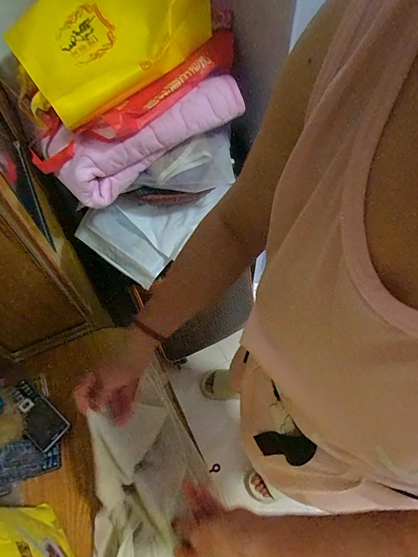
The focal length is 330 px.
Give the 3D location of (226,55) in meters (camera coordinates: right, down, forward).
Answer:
(0.040, -0.495, 0.723)

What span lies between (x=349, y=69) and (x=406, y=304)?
136 mm

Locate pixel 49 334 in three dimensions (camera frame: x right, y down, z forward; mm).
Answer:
(-311, 109, 637)

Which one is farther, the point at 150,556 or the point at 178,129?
the point at 178,129

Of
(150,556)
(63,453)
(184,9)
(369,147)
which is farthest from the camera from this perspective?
(184,9)

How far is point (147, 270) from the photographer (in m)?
0.858

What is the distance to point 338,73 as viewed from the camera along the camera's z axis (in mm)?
188

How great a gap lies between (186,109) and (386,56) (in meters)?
0.605

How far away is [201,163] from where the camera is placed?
0.772 m

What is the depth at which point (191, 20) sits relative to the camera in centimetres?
67.2

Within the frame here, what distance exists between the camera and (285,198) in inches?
10.15

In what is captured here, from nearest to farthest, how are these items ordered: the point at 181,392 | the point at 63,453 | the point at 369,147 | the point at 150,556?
the point at 369,147, the point at 150,556, the point at 63,453, the point at 181,392

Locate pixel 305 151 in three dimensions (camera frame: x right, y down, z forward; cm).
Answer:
(6.5, -8.5, 21.8)

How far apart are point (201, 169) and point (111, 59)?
296 mm

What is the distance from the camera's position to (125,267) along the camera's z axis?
869 millimetres

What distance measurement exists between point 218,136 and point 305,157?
0.636 meters

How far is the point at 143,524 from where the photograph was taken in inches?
18.31

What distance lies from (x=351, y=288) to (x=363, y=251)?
1.05 inches

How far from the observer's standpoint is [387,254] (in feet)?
0.631

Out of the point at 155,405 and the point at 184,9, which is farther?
the point at 184,9

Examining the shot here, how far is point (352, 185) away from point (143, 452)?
1.590 ft

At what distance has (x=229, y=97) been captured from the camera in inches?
27.62

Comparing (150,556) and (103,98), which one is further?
(103,98)
